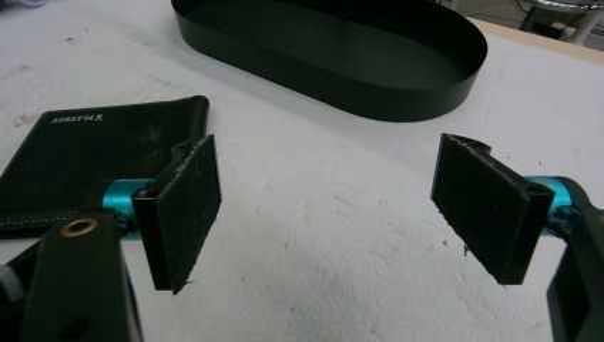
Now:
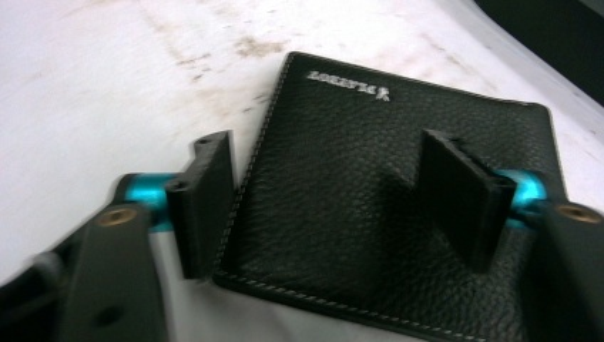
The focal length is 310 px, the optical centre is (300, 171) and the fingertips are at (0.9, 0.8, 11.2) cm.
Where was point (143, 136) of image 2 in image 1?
out of view
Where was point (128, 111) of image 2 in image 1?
out of view
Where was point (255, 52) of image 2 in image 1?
[26, 122]
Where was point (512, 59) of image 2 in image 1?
[208, 70]
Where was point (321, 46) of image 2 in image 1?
[74, 104]
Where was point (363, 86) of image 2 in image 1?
[87, 117]
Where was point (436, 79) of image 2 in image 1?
[153, 98]
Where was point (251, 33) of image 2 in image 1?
[23, 112]
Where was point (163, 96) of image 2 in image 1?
out of view
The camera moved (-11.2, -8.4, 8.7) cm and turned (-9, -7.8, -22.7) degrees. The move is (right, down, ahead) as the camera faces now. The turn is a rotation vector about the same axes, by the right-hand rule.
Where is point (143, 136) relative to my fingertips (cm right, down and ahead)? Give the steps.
In image 1: out of view, so can't triangulate
Estimated depth ≈ 11.8 cm
Right of the camera = (x − centre x) × depth ÷ focal length = (143 − 300) × 11.8 ÷ 310 = -6.0 cm
Down from the camera = (y − centre y) × depth ÷ focal length = (136 − 171) × 11.8 ÷ 310 = -1.3 cm
Offset = (right, down, depth) − fingertips = (-6.0, -1.3, 11.8) − (0.9, 0.8, 11.2) = (-6.9, -2.1, 0.6) cm
Would closing now pinch that exact spot? no
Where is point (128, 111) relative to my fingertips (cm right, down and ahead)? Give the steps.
In image 1: out of view, so can't triangulate
Estimated depth ≈ 12.2 cm
Right of the camera = (x − centre x) × depth ÷ focal length = (128 − 300) × 12.2 ÷ 310 = -6.8 cm
Down from the camera = (y − centre y) × depth ÷ focal length = (111 − 171) × 12.2 ÷ 310 = -2.4 cm
Offset = (right, down, depth) − fingertips = (-6.8, -2.4, 12.2) − (0.9, 0.8, 11.2) = (-7.7, -3.2, 1.0) cm
Would closing now pinch that exact spot? no
